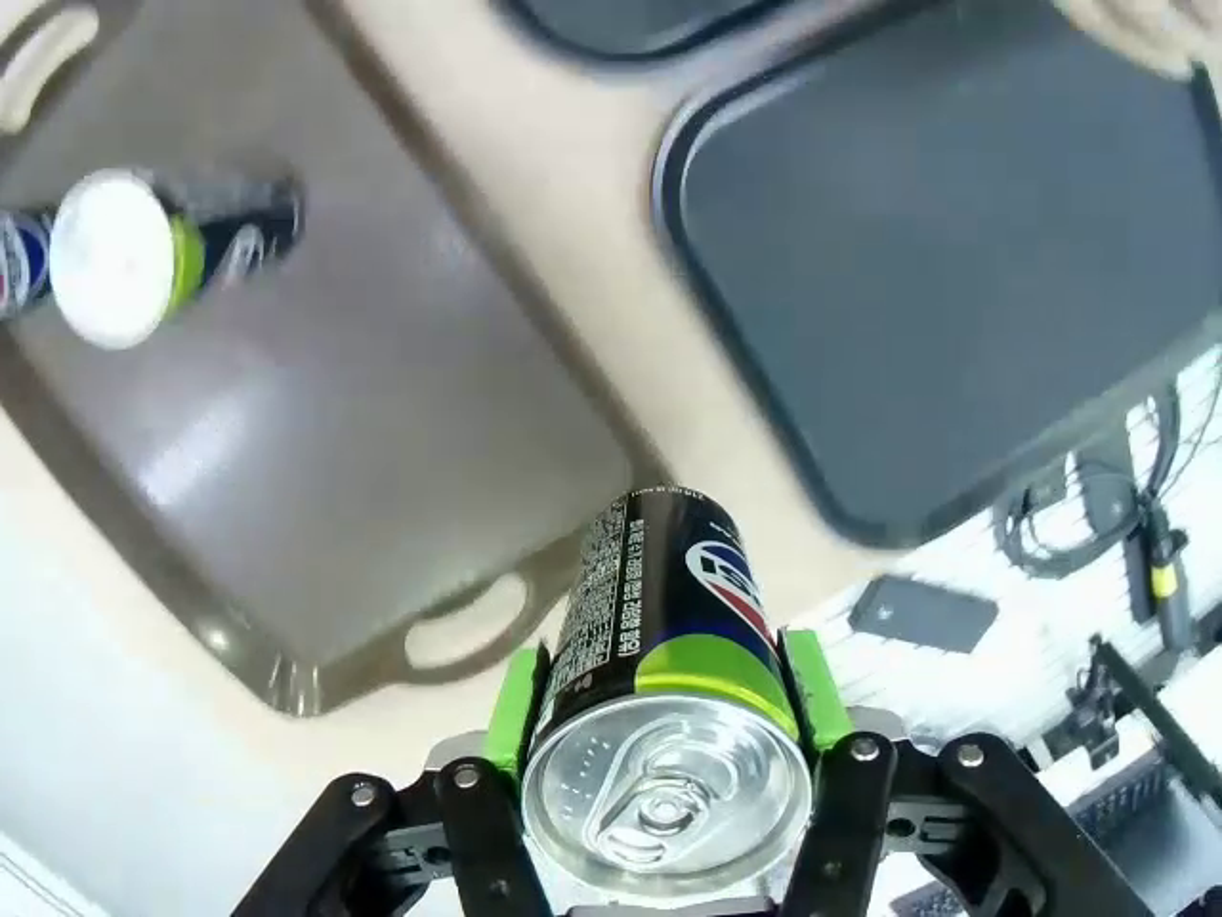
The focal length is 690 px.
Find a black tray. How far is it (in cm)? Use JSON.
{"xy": [944, 228], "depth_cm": 29.3}
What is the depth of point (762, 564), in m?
0.38
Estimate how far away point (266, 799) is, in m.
0.46
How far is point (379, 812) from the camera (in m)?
0.09
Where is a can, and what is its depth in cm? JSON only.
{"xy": [669, 778], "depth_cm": 10.7}
